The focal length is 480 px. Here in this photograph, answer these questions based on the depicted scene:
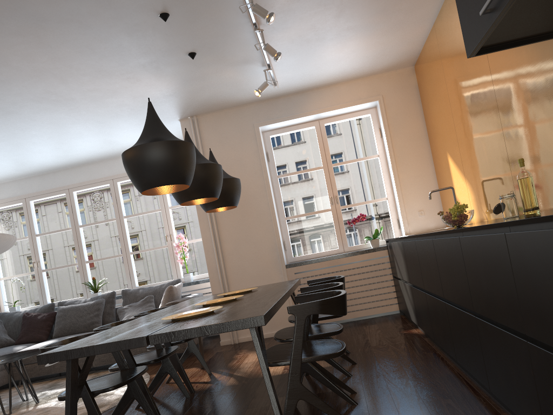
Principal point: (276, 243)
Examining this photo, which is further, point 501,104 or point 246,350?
point 246,350

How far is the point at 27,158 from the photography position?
245 inches

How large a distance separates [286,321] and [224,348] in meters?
0.79

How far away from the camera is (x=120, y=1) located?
3.19 m

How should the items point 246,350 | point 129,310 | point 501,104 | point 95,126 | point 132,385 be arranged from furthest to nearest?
point 129,310 > point 95,126 > point 246,350 > point 501,104 > point 132,385

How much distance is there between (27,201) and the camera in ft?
23.2

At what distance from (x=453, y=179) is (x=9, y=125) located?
15.1 ft

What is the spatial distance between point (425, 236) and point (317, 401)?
4.96ft

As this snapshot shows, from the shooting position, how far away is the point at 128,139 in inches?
244

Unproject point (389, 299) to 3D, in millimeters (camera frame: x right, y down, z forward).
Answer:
(1319, 648, 5567)

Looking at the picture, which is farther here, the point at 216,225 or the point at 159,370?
the point at 216,225

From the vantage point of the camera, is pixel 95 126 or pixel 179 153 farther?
pixel 95 126

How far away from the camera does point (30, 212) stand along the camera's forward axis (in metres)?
7.05

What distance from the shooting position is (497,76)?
3271mm

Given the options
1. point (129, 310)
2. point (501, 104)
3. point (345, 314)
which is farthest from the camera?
point (129, 310)

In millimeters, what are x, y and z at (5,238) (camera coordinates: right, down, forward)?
(-2651, -53, 4675)

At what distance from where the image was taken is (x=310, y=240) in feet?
185

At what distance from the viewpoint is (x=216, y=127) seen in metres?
5.78

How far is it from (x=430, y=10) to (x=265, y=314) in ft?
11.2

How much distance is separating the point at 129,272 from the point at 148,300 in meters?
1.02

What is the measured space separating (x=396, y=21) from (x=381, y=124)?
151 centimetres

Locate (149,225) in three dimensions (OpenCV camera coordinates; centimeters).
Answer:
(-1647, -239, 6212)

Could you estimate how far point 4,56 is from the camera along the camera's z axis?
3601 mm
